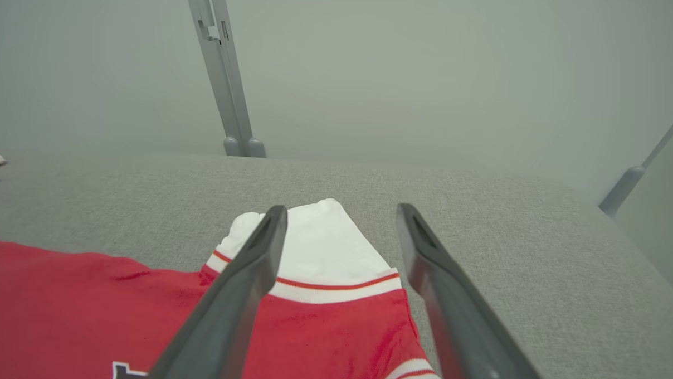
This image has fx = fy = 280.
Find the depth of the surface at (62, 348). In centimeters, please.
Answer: The surface at (62, 348) sits about 18.3 centimeters away.
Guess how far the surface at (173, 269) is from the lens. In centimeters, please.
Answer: It's 23.7 centimeters away.
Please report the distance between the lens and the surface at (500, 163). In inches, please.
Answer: 26.9 inches or so.
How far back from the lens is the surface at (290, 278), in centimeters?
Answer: That's 22.5 centimeters.
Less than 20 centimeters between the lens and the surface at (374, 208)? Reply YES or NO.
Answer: NO
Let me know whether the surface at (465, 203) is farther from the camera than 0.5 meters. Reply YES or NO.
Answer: NO
